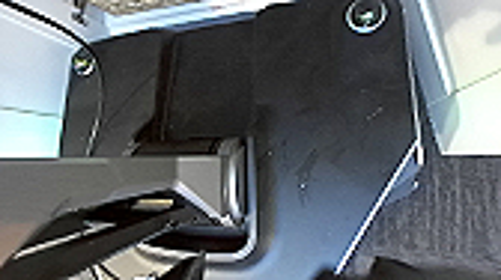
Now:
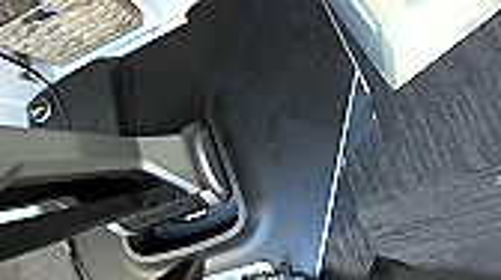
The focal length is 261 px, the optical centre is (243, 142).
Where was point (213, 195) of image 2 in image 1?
[230, 220]
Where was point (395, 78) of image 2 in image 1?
[448, 145]
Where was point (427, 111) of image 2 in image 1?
[467, 185]
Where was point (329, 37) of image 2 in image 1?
[401, 93]
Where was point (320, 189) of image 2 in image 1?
[336, 246]
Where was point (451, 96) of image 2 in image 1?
[498, 178]
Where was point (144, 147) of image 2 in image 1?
[181, 168]
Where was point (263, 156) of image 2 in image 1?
[290, 189]
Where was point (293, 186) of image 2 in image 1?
[310, 232]
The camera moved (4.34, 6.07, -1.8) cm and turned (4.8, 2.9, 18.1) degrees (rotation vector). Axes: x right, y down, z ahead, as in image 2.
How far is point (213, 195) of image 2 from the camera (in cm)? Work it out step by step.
Same point in image 1: (230, 220)
Lens distortion: small
Corrected for the turn = (230, 220) rotated by (-4.8, -2.9, -18.1) degrees = (246, 247)
Disparity in y = 247 − 195 = 52 px
Pixels from centre = 247 − 142 = 105 px
Depth = (focal length × move down − pixels from centre × move ahead) / disparity = (261 × 6.07 − 105 × (-1.8)) / 52 = (1584.27 − (-189)) / 52 = 1773.27 / 52 = 34.1 cm
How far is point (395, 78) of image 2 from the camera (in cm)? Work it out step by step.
Same point in image 1: (448, 145)
Lens distortion: small
Corrected for the turn = (448, 145) rotated by (-4.8, -2.9, -18.1) degrees = (421, 107)
Disparity in y = 107 − 78 = 29 px
Pixels from centre = 107 − 142 = -35 px
Depth = (focal length × move down − pixels from centre × move ahead) / disparity = (261 × 6.07 − (-35) × (-1.8)) / 29 = (1584.27 − 63) / 29 = 1521.27 / 29 = 52.5 cm
